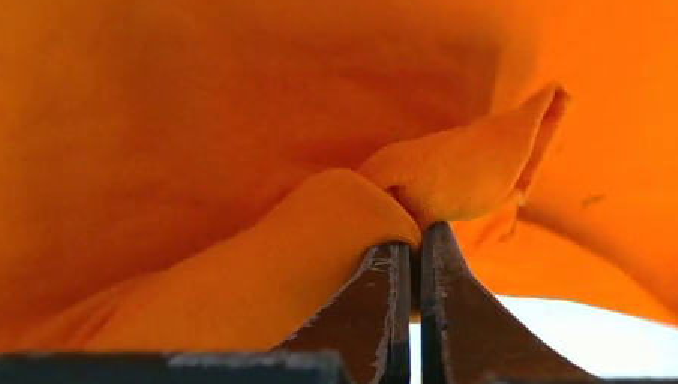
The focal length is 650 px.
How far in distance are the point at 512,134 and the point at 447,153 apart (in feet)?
0.06

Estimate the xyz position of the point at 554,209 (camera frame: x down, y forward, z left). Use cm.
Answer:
(0.8, 29.0, -9.9)

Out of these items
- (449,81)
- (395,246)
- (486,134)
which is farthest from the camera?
(449,81)

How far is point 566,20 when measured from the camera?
0.25 meters

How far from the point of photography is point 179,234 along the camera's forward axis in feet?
0.74

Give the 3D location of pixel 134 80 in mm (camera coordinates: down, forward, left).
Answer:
(-34, 204, 61)

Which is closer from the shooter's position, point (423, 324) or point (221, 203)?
point (423, 324)

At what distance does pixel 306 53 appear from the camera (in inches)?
8.69

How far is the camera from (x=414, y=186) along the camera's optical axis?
0.16 m

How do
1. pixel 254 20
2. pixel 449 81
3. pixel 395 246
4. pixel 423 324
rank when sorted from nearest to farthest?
pixel 423 324 < pixel 395 246 < pixel 254 20 < pixel 449 81

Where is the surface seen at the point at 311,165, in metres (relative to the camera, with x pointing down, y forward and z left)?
(-0.009, 0.233, 0.009)

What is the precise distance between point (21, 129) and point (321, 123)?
0.09m

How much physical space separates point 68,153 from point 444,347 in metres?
0.16

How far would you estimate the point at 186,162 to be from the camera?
0.22 metres

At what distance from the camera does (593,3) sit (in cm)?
25.0

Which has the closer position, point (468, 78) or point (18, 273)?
point (18, 273)

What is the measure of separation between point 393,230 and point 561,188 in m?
0.17

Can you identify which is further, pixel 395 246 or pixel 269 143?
pixel 269 143

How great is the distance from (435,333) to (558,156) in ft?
0.70

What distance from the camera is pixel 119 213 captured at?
0.713 feet

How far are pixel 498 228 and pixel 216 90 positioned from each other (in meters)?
0.13

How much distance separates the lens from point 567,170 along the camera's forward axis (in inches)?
11.20

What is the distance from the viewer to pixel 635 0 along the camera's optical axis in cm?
25.7
